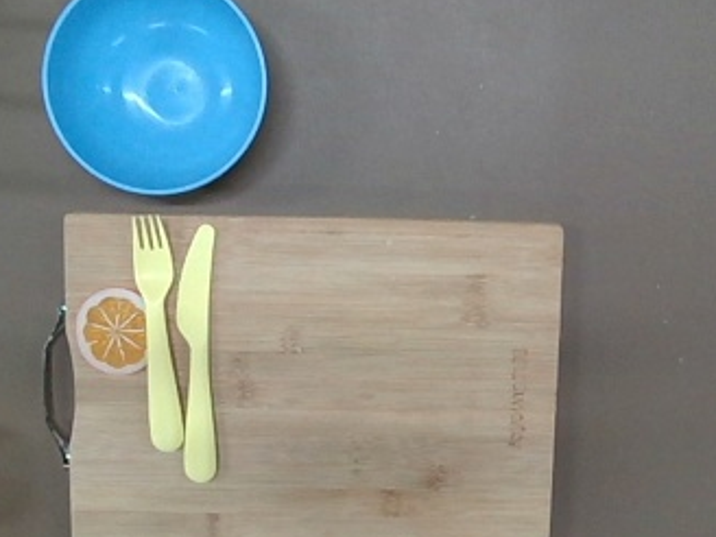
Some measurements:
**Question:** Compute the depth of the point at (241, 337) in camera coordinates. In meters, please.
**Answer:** roughly 0.572m

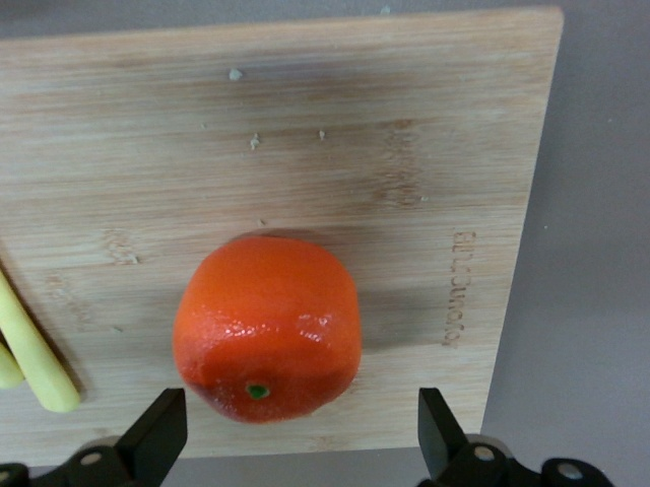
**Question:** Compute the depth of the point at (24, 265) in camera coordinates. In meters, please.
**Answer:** roughly 0.177m

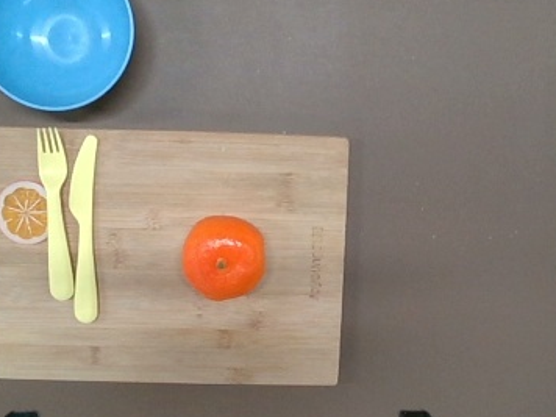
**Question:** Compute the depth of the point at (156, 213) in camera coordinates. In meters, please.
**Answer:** roughly 0.558m

